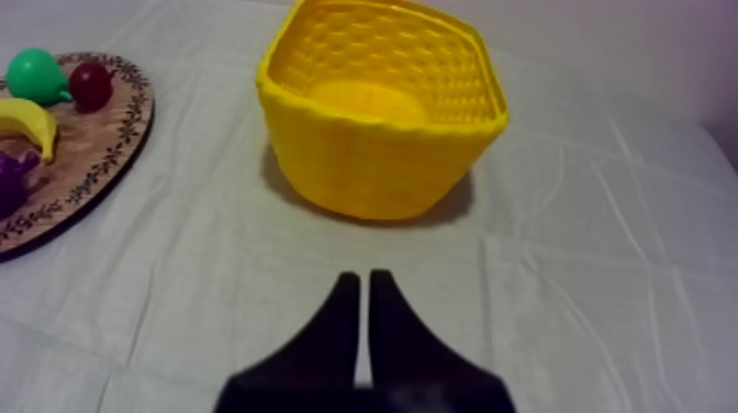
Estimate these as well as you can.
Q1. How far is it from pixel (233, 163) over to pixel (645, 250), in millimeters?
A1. 410 millimeters

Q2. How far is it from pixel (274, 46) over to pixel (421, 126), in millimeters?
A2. 127 millimeters

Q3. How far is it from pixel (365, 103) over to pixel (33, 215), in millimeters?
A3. 335 millimeters

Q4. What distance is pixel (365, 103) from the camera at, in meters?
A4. 0.432 meters

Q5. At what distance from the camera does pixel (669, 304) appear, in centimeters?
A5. 33.9 centimeters

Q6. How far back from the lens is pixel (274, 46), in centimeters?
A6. 28.8 centimeters

